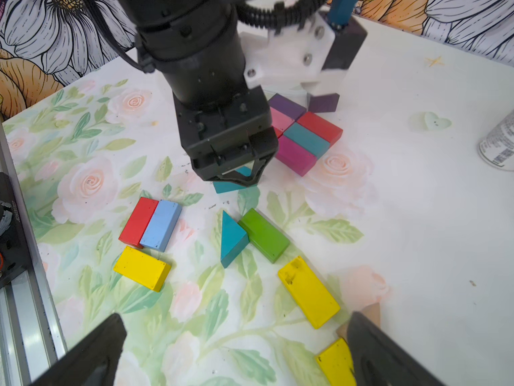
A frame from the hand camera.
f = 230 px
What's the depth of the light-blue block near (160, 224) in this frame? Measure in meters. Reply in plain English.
From the viewpoint of this photo, the light-blue block near (160, 224) is 0.280 m away.
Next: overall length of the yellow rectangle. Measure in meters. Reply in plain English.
Along its longest axis, the yellow rectangle measures 0.062 m.
